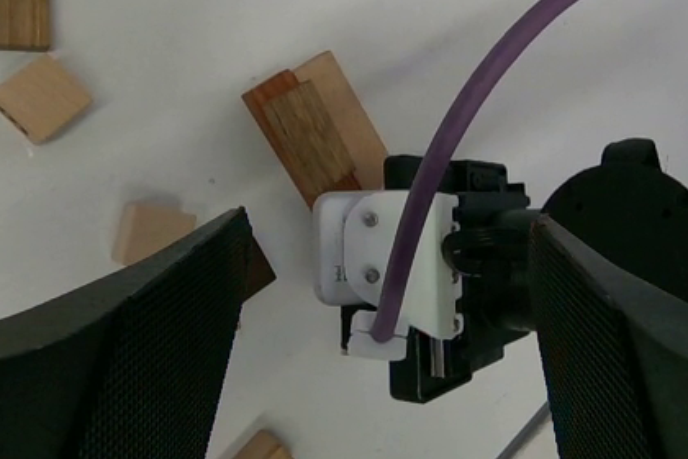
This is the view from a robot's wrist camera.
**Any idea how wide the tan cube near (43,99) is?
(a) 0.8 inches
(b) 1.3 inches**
b

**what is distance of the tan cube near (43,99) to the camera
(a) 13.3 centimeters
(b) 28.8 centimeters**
b

